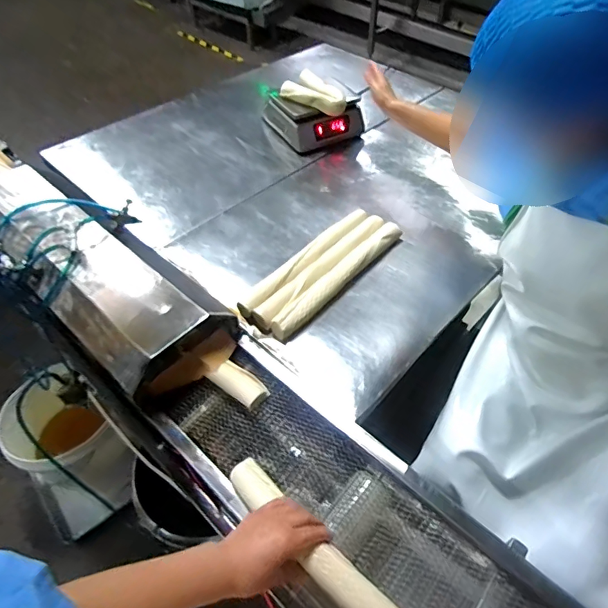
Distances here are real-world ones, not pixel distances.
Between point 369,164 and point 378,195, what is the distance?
0.878 feet

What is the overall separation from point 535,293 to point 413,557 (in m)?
0.48

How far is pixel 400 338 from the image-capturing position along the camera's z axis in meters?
0.85

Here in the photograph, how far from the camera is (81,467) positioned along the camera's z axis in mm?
1254

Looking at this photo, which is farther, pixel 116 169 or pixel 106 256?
pixel 116 169

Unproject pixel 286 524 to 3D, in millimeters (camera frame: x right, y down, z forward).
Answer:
(-21, 277, 579)

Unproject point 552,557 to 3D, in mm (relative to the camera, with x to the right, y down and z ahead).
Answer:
(405, 410, 717)

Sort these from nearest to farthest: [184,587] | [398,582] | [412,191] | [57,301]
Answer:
[184,587]
[398,582]
[57,301]
[412,191]

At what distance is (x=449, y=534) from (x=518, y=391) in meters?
0.33

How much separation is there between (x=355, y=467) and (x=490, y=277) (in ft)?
1.73

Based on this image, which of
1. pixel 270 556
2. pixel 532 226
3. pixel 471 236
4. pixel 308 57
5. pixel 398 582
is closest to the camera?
pixel 270 556

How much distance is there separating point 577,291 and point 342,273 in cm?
43.5

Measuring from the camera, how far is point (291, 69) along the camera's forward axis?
1.65 meters

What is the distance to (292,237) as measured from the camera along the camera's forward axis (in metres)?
1.05

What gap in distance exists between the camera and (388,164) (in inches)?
53.74

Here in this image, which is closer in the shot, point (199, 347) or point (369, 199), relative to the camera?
point (199, 347)

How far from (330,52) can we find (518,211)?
1.32 m

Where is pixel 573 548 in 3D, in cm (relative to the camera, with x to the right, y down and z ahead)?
(43.7, 39.4, 70.9)

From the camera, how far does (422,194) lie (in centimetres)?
118.7

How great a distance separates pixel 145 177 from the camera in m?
1.24

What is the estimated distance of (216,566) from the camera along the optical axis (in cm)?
52.9

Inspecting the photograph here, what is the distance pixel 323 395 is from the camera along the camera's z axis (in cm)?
79.4

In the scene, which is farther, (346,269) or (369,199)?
(369,199)
